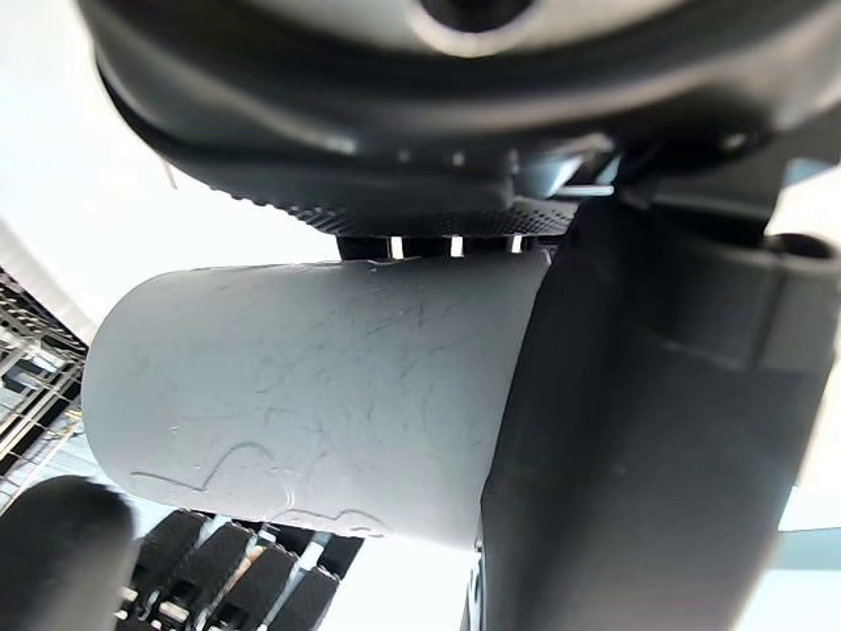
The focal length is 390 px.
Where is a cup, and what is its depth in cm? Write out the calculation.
Pixel: (317, 395)
Endpoints: (292, 524), (323, 264)
Apparent span = √((323 - 292)² + (524 - 264)²) = 262 px
Physical span ≈ 5.7 cm
Depth = focal length · physical span / apparent span = 390 · 5.7 / 262 = 8.5 cm
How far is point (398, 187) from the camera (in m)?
0.056
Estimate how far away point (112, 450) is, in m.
0.097
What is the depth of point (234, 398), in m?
0.083
